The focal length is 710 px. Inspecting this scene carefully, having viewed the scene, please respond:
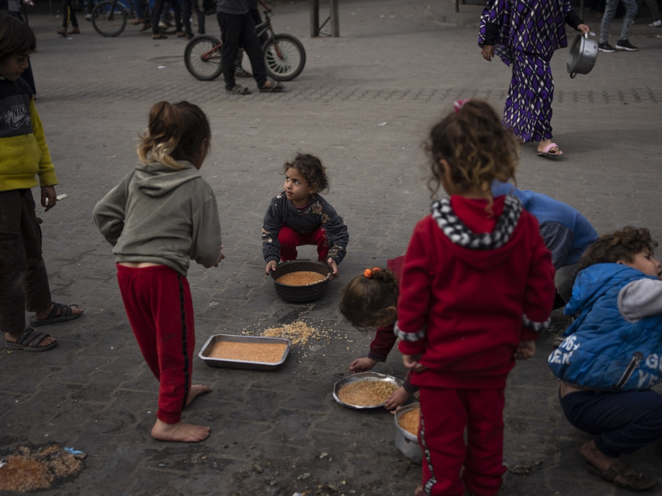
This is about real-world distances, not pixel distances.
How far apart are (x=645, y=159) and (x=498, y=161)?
5763 mm

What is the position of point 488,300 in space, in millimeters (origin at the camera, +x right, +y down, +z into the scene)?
(523, 176, 2374)

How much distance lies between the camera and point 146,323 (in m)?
3.17

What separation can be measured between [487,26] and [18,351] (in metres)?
5.48

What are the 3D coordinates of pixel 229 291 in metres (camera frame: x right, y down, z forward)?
(-0.69, 0.29, 4.88)

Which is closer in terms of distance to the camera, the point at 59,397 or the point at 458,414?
the point at 458,414

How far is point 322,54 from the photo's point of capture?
1355 centimetres

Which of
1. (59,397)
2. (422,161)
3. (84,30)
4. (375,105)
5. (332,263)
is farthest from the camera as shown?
(84,30)

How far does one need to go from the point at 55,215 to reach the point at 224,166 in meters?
1.88

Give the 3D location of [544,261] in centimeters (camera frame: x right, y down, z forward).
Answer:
(74, 5, 246)

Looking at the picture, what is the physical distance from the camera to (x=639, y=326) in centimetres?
280

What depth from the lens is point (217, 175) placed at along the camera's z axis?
23.8ft

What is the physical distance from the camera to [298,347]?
13.6 ft

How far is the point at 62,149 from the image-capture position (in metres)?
8.28

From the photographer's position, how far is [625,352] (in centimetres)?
280

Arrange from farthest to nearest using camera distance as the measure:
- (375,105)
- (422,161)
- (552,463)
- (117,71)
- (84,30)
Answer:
(84,30) > (117,71) > (375,105) > (422,161) > (552,463)

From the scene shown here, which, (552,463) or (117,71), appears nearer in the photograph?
(552,463)

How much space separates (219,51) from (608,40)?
23.9 ft

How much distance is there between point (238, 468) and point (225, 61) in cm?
835

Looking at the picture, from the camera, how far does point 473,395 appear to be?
2548 millimetres

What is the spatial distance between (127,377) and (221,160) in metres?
4.20

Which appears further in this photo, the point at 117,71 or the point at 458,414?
the point at 117,71

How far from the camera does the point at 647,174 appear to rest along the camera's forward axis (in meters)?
6.89
